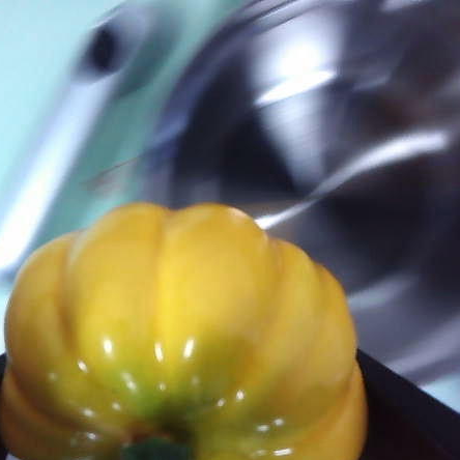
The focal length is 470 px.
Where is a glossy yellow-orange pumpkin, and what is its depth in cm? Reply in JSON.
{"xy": [182, 325], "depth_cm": 7.3}
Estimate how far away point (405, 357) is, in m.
0.203
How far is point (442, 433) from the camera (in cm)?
7.9
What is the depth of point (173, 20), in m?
0.220
